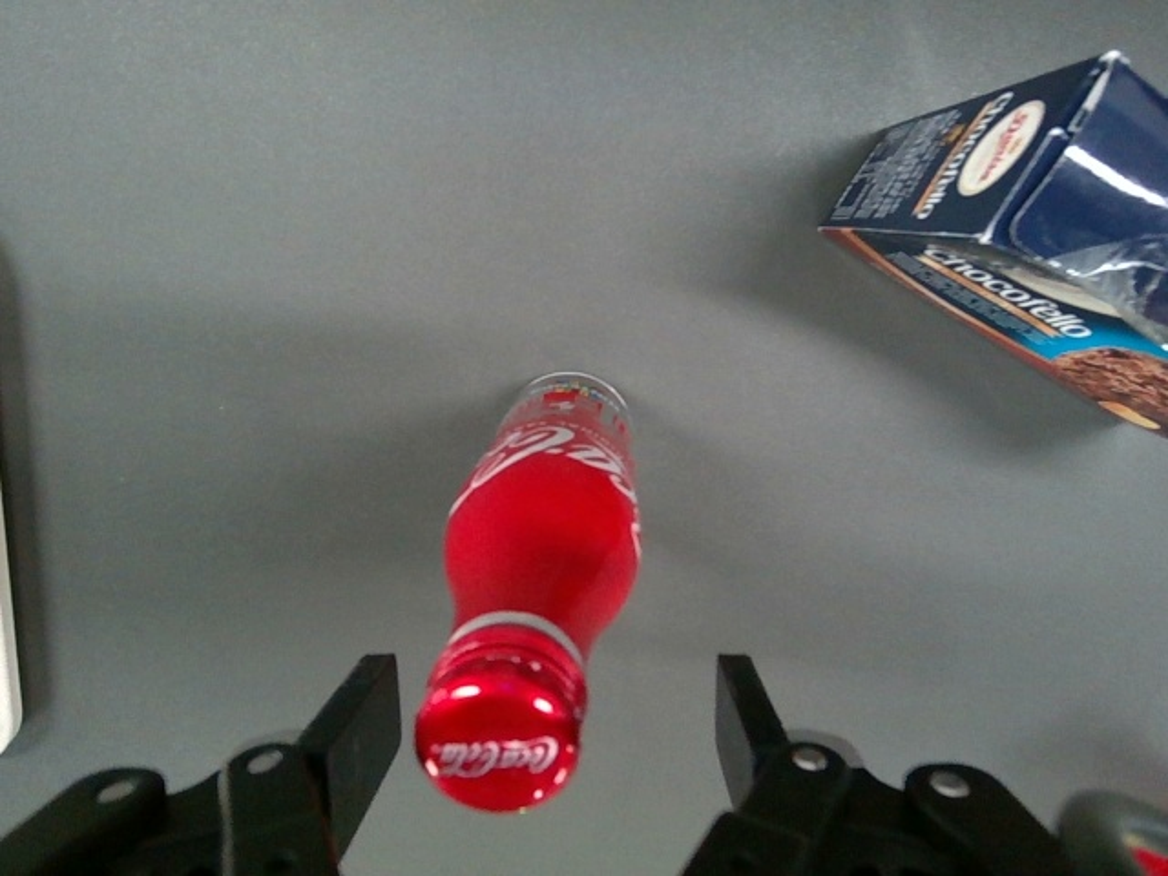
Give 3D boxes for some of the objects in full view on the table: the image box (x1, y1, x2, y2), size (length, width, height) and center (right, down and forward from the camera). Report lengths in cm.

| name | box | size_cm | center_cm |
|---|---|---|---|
| red Coca-Cola bottle | [414, 374, 641, 812] | [4.3, 3.9, 18.5] | [-0.8, 1.6, 20.1] |

